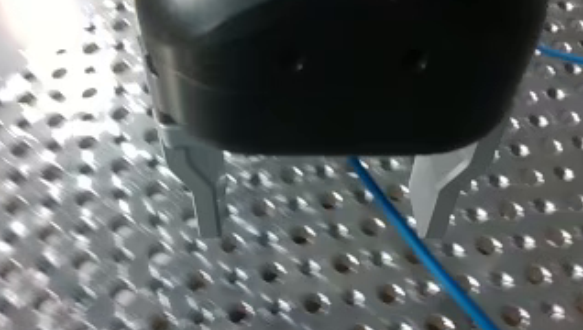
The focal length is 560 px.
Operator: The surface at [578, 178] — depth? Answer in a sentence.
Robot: That's 9.3 in.
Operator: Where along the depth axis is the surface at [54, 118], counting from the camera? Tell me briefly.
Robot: Somewhere near 9.9 in.
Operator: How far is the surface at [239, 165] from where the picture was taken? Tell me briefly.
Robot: 9.4 in, roughly.
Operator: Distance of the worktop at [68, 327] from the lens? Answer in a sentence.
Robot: That's 7.8 in.
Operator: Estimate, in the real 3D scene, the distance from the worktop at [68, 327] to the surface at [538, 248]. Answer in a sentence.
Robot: They're about 7.1 in apart.
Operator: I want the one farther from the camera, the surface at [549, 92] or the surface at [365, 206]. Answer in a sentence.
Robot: I'd go with the surface at [549, 92].
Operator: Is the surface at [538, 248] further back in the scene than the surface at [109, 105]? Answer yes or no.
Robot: no
